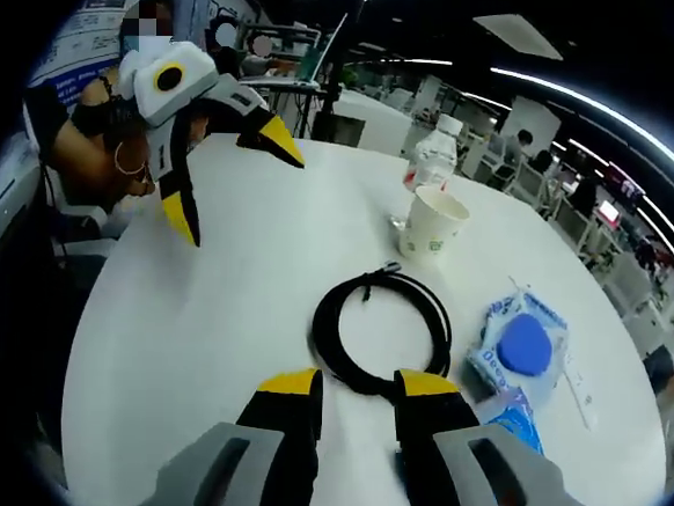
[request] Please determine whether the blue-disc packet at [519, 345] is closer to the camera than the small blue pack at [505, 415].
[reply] Nope.
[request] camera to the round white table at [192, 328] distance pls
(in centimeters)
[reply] Approx. 17.6 centimeters.
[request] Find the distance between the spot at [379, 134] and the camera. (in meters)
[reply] Approx. 1.873 meters.
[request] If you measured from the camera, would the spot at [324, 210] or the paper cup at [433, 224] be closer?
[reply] The paper cup at [433, 224].
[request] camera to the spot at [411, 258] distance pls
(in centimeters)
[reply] Approx. 30.1 centimeters.
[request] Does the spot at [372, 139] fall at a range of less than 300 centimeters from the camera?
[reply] Yep.
